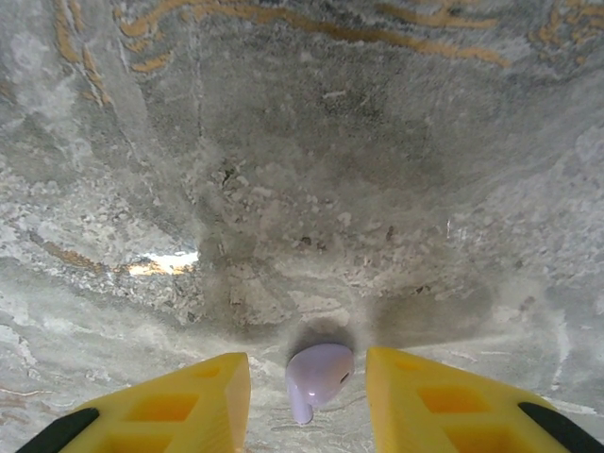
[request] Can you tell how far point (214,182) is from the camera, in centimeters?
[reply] Point (214,182) lies at roughly 7.6 cm from the camera.
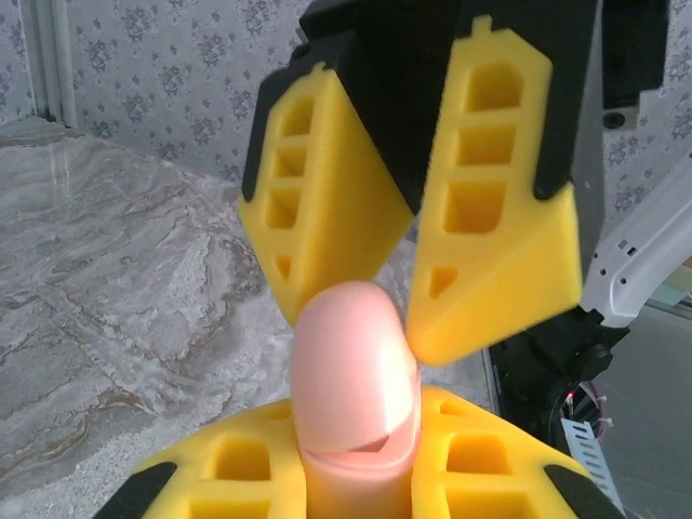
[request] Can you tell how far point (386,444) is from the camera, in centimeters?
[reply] Point (386,444) lies at roughly 6.4 cm from the camera.
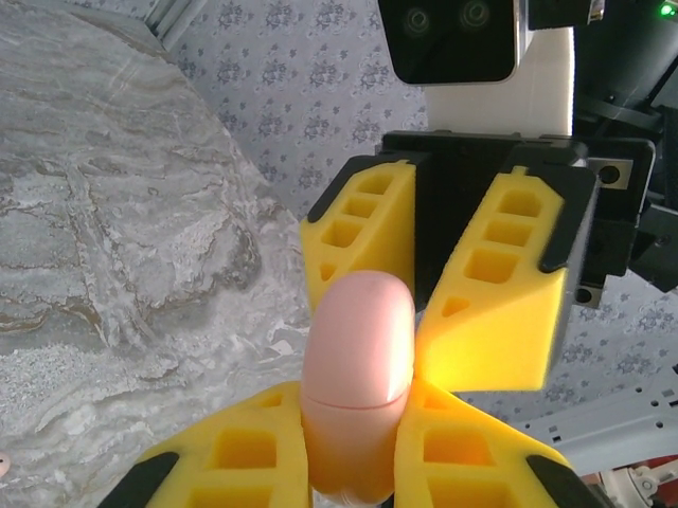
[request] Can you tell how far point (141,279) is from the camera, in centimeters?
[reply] Point (141,279) lies at roughly 39.8 cm from the camera.
